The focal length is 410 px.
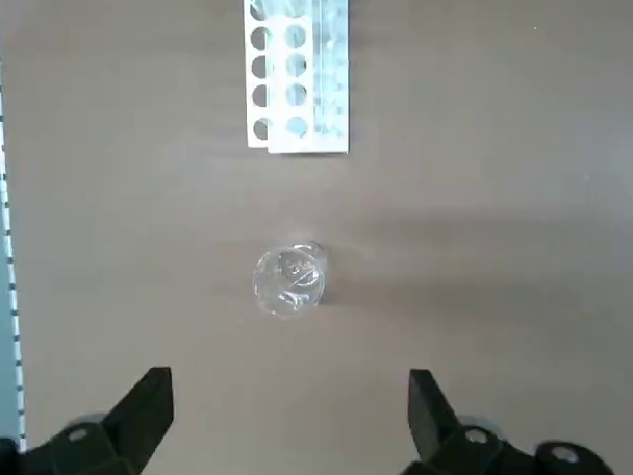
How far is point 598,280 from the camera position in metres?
0.488

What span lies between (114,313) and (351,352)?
1.126 feet

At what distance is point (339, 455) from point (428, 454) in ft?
1.682

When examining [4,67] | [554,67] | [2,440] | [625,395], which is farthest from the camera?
[4,67]

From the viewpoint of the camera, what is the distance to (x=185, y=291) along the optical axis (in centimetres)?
55.8

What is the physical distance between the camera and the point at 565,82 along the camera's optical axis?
18.39 inches

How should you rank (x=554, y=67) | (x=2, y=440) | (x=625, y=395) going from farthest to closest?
(x=625, y=395)
(x=554, y=67)
(x=2, y=440)

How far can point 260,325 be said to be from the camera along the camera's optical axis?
21.67 inches

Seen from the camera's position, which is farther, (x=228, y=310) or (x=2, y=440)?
(x=228, y=310)

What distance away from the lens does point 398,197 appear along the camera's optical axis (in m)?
0.507

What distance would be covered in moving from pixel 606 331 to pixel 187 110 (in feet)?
1.961

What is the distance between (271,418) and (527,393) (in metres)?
0.344

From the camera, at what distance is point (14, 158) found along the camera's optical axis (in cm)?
56.8

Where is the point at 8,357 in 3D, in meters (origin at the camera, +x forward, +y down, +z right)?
(0.607, 0.184, -0.470)

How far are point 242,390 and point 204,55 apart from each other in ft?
1.482

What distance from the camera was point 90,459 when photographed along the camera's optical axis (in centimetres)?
8.5

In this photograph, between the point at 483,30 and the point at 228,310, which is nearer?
the point at 483,30

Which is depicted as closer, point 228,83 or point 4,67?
point 228,83

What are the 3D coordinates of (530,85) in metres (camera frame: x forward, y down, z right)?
(0.472, -0.177, 0.250)

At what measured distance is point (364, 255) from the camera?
0.521m

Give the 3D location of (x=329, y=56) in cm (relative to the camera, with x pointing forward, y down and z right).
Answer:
(49.0, -21.8, 1.6)

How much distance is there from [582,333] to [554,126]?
257 millimetres

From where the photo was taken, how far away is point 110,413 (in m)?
0.109
